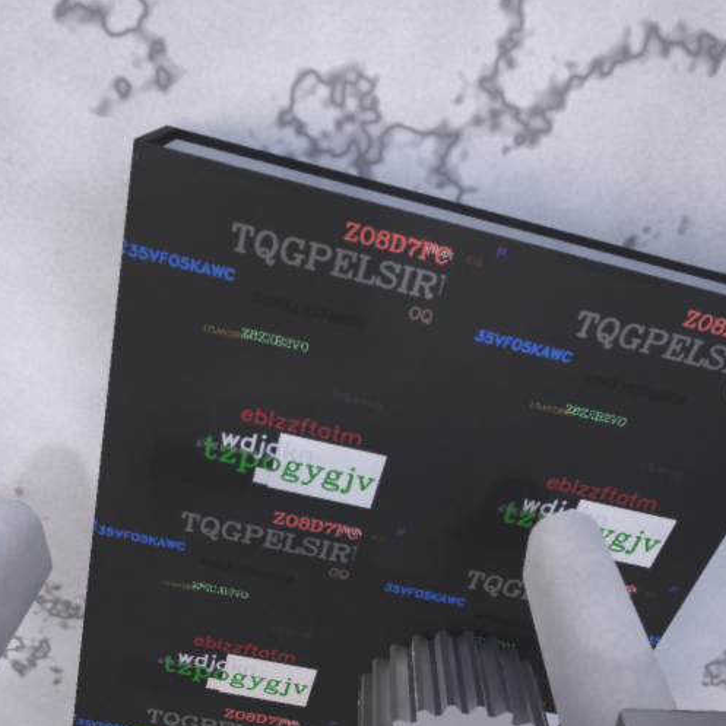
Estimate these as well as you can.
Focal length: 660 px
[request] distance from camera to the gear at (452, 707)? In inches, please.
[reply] 5.7
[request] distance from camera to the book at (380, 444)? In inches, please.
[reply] 5.5
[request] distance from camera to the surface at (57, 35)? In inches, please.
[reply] 4.9
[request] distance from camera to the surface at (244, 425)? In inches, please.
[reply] 5.4
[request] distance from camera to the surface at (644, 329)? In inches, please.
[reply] 5.0
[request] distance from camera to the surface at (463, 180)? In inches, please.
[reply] 5.4
